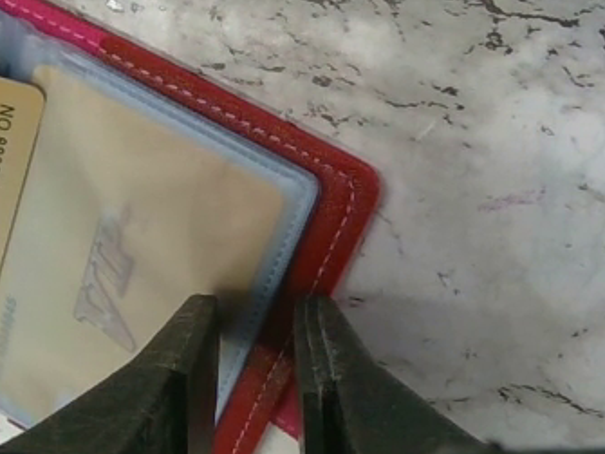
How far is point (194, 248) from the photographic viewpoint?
14.9 centimetres

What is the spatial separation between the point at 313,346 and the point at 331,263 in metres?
0.031

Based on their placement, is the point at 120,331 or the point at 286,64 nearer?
the point at 286,64

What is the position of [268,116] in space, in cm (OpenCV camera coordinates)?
(-0.6, -2.0, 14.0)

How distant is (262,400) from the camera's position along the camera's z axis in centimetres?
16.0

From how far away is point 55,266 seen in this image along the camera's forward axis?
161 millimetres

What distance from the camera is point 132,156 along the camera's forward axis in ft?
0.481

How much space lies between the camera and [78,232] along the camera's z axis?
0.513ft

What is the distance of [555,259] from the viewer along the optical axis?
134 mm

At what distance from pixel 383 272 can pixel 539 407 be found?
0.039 meters

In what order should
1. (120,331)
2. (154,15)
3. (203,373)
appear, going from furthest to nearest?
(120,331) → (154,15) → (203,373)

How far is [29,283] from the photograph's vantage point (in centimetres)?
16.5

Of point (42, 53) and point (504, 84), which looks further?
point (42, 53)

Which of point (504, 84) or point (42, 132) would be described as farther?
point (42, 132)

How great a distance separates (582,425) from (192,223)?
3.21 inches

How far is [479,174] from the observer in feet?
0.433

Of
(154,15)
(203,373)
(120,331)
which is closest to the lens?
(203,373)

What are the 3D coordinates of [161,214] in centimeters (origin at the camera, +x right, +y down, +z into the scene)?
(-2.7, -0.2, 14.9)

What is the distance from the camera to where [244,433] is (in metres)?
0.165

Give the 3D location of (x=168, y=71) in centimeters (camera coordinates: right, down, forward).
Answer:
(-2.4, -2.8, 14.2)

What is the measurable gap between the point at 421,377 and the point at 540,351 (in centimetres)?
2.4

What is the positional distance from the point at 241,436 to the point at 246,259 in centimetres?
4.3

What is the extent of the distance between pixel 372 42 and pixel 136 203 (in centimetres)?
5.5
